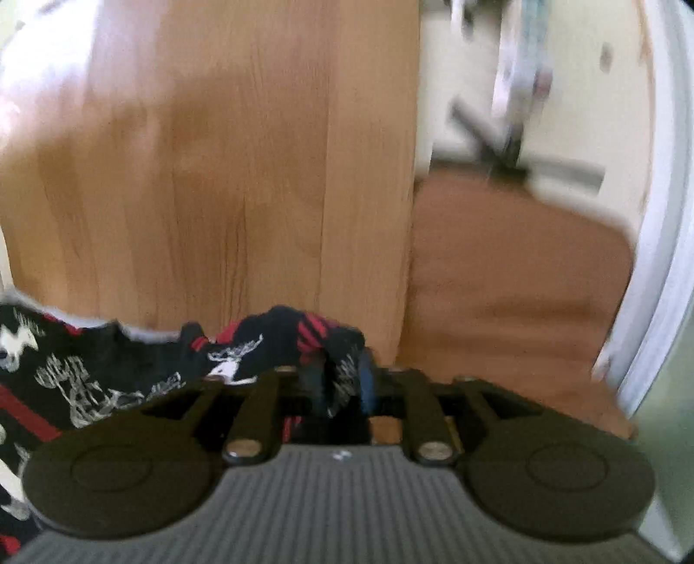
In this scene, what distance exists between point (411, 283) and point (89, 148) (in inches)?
17.91

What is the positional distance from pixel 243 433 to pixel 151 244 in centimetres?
37.1

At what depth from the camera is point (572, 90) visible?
25.8 centimetres

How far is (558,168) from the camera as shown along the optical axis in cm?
29.9

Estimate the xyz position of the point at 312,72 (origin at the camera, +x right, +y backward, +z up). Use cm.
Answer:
(-3.1, -27.2, 21.0)

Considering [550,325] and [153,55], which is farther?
[550,325]

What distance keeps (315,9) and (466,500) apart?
1.238 ft

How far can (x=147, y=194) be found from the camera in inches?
12.92

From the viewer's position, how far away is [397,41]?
0.814ft

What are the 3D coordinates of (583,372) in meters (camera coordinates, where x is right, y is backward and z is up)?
(0.351, -0.363, -0.131)

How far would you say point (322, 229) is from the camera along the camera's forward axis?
335mm

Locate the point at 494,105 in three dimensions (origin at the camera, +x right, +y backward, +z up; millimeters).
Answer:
(157, -272, 185)

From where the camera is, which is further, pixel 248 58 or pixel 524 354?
pixel 524 354

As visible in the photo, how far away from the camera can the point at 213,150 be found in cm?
31.0

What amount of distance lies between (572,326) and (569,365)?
59 mm

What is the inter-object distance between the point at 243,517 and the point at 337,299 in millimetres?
321

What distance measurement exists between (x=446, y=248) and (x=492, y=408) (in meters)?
0.28

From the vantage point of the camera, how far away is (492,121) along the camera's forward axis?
0.923ft

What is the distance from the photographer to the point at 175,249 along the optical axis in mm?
353

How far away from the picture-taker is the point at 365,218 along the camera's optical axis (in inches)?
12.77
